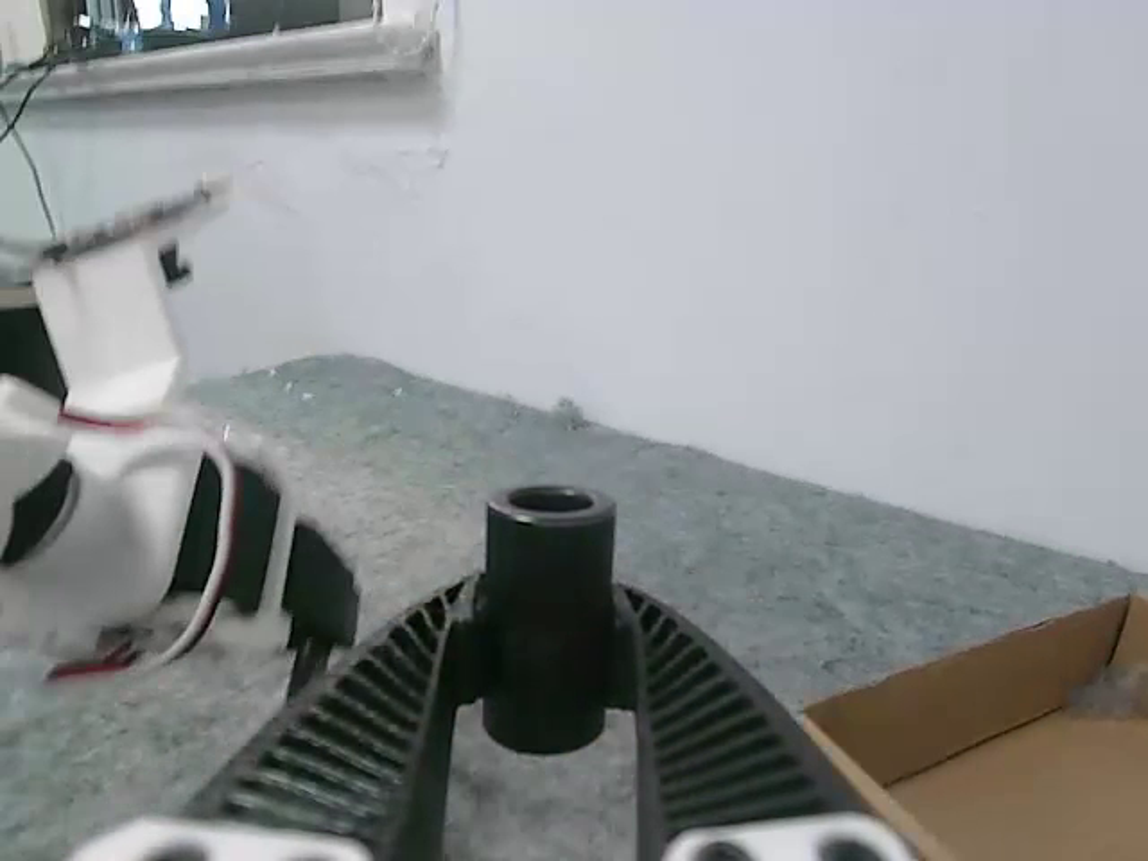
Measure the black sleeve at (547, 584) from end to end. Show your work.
True size ≈ 4.0 cm
Opposite edges: (541, 754), (551, 485)
Size in the image = √((551 - 541)² + (754 - 485)²) = 269 px
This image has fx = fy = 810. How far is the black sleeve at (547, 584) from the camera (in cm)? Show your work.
Depth = focal length × true size / size in the image = 810 × 4.0 / 269 = 12.0 cm
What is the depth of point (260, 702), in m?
0.29
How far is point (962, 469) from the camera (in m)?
0.46
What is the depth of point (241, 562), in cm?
17.7
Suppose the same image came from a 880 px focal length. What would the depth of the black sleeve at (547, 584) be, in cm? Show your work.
Depth = focal length × true size / size in the image = 880 × 4.0 / 269 = 13.1 cm
